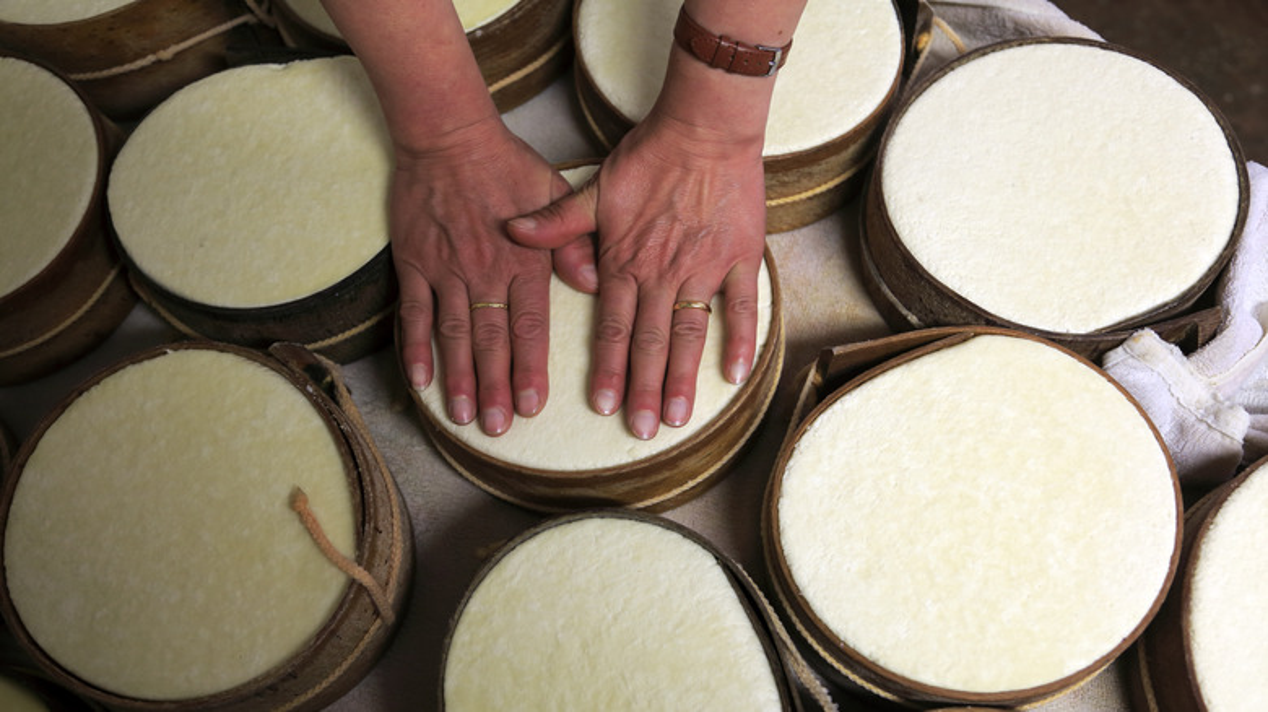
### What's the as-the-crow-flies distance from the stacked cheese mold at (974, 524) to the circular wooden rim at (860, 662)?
10.4 centimeters.

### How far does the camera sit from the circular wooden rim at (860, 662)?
69.1 centimeters.

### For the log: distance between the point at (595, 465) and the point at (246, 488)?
20.6 centimeters.

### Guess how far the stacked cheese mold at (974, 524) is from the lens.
71.5 centimeters.

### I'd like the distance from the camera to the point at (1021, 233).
80.4 centimeters.

